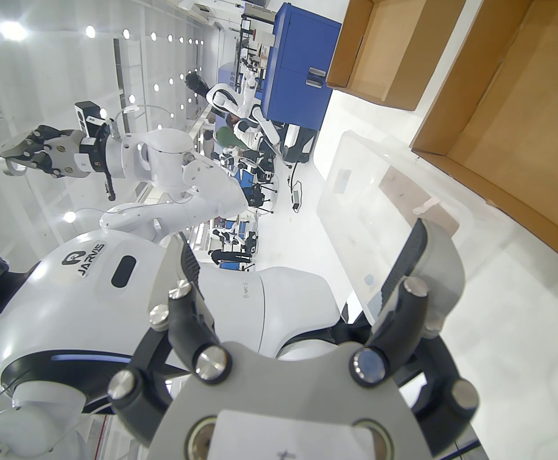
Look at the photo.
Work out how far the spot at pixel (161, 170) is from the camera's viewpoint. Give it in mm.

361 mm

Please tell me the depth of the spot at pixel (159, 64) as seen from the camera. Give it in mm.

4880 mm

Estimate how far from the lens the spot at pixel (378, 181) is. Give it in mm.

431 mm

